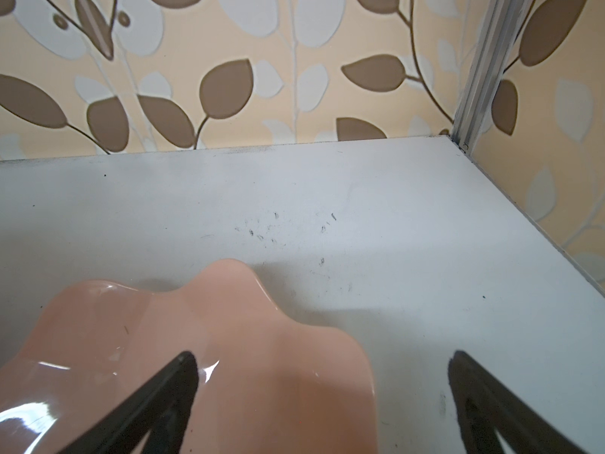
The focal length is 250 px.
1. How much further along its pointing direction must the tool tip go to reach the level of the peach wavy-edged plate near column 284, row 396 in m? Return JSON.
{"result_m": 0.043}
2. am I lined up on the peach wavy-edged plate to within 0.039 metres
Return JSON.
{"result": false}
